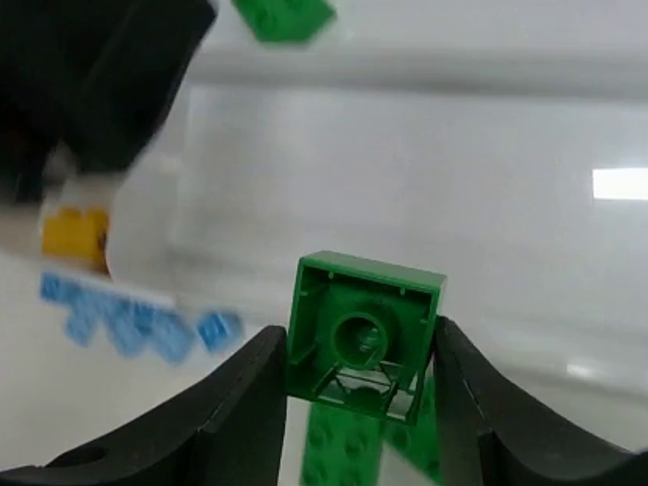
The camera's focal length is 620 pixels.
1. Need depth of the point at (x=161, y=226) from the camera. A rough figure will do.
Estimated at 29 centimeters.
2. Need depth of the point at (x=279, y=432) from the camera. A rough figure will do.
Estimated at 12 centimeters.
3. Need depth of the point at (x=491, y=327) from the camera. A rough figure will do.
Estimated at 23 centimeters.
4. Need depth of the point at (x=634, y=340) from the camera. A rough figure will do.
Estimated at 21 centimeters.
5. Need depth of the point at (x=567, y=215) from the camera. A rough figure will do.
Estimated at 22 centimeters.
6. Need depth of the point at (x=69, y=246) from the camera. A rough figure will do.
Estimated at 28 centimeters.
